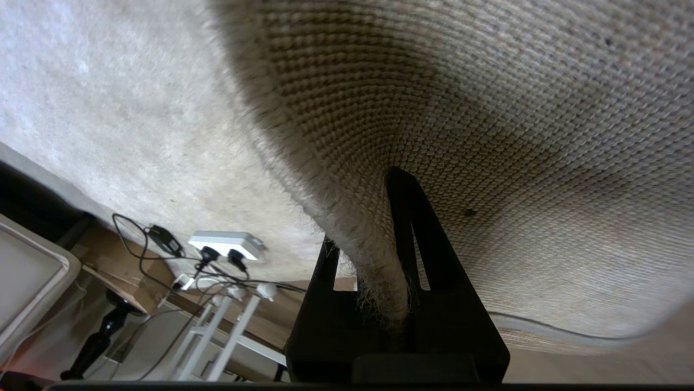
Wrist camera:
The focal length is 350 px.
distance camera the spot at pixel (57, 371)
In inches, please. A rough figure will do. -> 56
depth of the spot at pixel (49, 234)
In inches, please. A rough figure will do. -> 41
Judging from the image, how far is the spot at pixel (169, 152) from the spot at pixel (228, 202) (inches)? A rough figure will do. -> 5
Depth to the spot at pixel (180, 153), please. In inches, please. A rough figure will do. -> 20
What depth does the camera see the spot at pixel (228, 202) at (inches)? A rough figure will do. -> 23
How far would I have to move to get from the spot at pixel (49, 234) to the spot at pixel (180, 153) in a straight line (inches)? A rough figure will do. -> 33
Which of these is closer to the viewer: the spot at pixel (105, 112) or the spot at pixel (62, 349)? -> spot at pixel (105, 112)
